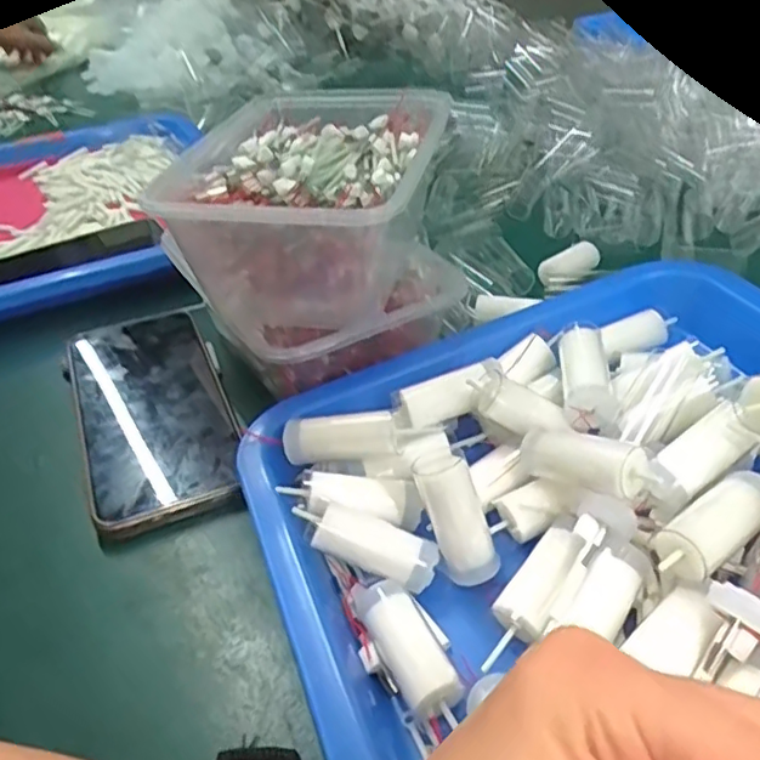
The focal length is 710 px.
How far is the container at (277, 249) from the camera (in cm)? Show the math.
Edge pixels: (142, 202), (423, 202)
Real span across the view ≈ 15.0 cm
Span in pixels = 423 − 142 = 281 px
Depth = focal length × real span ÷ span in pixels = 710 × 15.0 ÷ 281 = 37.9 cm
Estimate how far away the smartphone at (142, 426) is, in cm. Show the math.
Edge pixels: (130, 320), (173, 523)
Real span across the view ≈ 11.2 cm
Span in pixels = √((173 − 130)² + (523 − 320)²) = 208 px
Depth = focal length × real span ÷ span in pixels = 710 × 11.2 ÷ 208 = 38.2 cm
